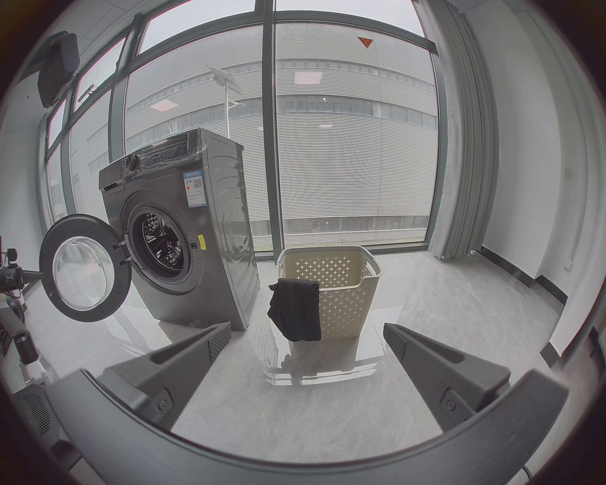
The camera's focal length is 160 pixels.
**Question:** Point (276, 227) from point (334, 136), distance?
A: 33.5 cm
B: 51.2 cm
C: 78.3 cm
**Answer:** C

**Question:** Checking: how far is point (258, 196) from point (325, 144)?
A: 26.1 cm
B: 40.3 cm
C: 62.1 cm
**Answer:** C

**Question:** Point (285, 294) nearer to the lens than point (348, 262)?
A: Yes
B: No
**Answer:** A

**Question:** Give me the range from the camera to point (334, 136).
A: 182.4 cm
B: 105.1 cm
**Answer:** B

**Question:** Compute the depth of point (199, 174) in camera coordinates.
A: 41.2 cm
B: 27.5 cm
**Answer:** A

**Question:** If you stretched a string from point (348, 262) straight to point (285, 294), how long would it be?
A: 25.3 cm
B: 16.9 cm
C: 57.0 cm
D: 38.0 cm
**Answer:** D

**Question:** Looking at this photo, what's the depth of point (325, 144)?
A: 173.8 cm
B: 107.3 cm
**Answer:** B

